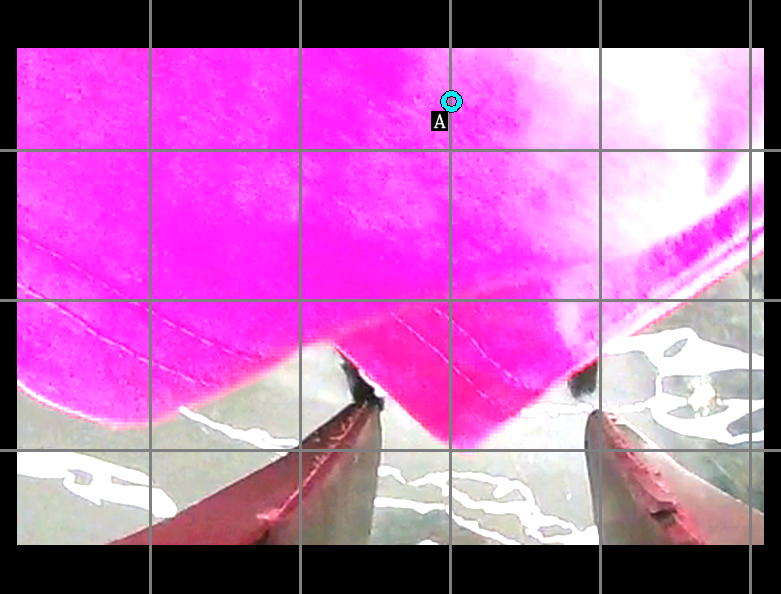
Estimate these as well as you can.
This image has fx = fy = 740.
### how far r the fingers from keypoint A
~6.8 centimeters

